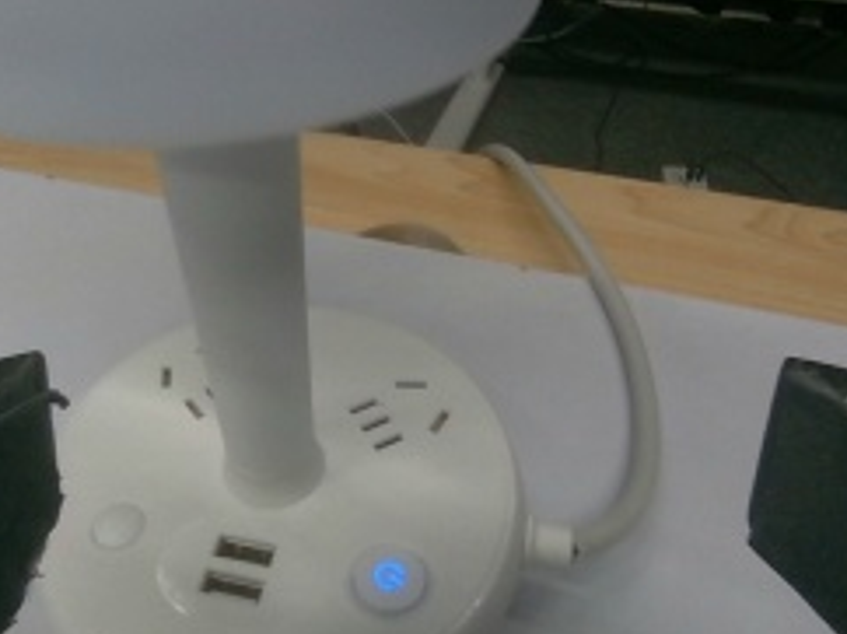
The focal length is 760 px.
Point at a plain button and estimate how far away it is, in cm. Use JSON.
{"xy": [117, 523], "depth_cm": 17.5}
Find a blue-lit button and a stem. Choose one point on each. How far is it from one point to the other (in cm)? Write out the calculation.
Blue-lit button: pixel (383, 579), depth ≈ 16.1 cm
Stem: pixel (243, 327), depth ≈ 13.9 cm
Difference in the image plane ≈ 6.0 cm
Depth difference = 16.1 - 13.9 = 2.2 cm
Distance = √(difference in the image plane² + depth difference²) = √(6.0² + 2.2²) = 6.4 cm
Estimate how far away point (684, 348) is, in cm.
24.7
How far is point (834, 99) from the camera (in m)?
1.591
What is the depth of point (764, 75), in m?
1.670
